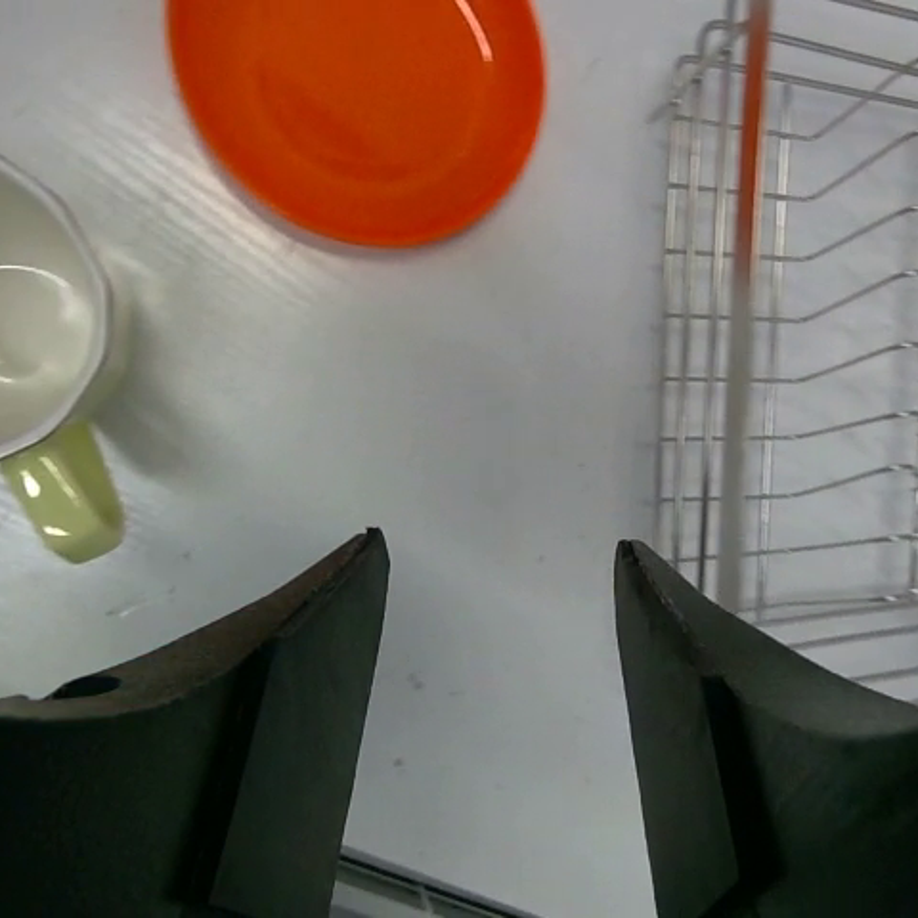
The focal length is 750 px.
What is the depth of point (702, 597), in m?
0.110
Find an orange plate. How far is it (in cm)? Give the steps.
Pixel: (375, 119)
Opposite edges: (196, 123), (538, 123)
Span in pixels = 538 - 196 = 342 px
Physical span ≈ 14.0 cm
Distance = focal length × physical span / span in pixels = 750 × 14.0 / 342 = 30.7 cm
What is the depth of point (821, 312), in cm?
41.3
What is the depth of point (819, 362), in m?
0.420
